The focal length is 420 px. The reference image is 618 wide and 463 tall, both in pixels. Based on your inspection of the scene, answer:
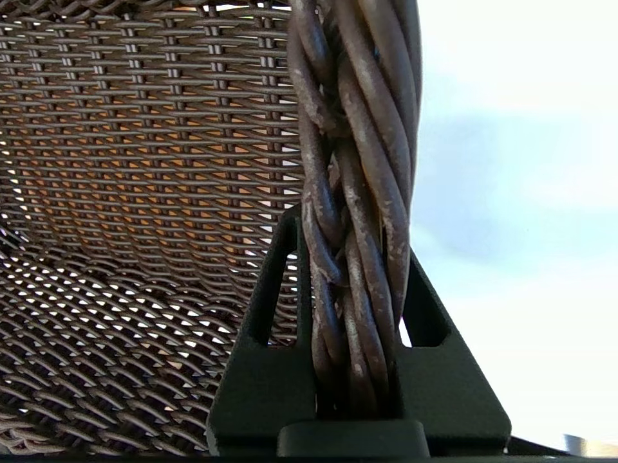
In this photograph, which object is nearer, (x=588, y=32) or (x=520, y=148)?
(x=588, y=32)

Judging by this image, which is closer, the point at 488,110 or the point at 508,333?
the point at 488,110

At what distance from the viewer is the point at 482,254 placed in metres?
0.32

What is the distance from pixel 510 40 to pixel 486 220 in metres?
0.12

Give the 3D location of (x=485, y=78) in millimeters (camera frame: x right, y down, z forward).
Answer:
(121, -105, 290)

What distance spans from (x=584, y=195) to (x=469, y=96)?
10.1 cm

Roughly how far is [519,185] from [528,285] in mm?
76

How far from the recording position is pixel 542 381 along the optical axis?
329 mm

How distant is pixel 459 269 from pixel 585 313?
89 millimetres

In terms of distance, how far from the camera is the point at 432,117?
0.31 metres

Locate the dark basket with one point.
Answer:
(73, 193)

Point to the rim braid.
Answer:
(356,193)

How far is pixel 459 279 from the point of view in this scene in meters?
0.34

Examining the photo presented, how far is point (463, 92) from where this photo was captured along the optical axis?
0.980 ft

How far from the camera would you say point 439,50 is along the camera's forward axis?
0.30 meters

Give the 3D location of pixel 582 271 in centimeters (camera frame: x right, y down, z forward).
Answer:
(18.9, 2.8, 29.4)

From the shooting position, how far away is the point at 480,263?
0.33 m

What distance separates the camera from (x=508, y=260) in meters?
0.32
